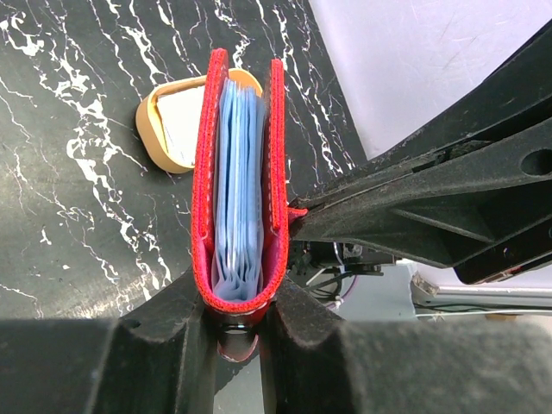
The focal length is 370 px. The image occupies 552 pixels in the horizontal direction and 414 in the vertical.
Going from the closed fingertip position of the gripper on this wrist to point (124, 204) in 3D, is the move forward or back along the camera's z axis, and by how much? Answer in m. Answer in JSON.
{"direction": "forward", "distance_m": 0.256}

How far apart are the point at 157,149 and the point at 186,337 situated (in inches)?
14.79

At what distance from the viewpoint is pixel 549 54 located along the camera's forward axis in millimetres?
125

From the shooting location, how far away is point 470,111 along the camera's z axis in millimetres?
133

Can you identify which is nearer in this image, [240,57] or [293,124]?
[240,57]

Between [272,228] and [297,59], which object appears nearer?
[272,228]

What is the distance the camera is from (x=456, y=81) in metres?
0.656

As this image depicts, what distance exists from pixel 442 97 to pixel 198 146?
27.18 inches

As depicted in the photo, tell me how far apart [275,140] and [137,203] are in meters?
0.360

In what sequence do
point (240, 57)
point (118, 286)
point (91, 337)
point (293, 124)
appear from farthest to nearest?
point (293, 124) → point (240, 57) → point (118, 286) → point (91, 337)

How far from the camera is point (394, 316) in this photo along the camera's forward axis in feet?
2.485

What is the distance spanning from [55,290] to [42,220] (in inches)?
2.73

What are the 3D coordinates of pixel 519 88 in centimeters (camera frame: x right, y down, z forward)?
(7.9, -3.9, 12.8)

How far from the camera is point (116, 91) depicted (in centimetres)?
41.7

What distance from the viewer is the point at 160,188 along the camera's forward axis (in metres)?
0.439

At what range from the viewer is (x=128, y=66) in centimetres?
43.4

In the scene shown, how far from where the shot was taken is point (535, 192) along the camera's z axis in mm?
139

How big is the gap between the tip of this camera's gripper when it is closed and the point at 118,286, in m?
0.291

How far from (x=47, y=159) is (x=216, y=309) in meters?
0.355

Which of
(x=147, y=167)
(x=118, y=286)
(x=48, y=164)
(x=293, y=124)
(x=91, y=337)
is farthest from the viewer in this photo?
(x=293, y=124)

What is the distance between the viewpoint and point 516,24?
57.9 centimetres

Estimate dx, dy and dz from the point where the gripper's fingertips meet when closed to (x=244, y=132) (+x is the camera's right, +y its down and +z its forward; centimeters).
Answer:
(0.7, -3.8, -5.4)

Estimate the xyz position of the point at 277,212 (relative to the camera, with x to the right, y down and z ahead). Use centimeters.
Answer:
(0.0, 0.1, 8.6)

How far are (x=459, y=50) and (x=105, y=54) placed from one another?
1.798 ft

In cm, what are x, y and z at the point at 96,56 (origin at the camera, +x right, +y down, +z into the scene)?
(-20.5, -17.1, 40.7)

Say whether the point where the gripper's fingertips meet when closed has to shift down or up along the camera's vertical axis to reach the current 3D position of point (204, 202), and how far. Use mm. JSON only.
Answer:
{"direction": "up", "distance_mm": 20}

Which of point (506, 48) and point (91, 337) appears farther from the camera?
point (506, 48)
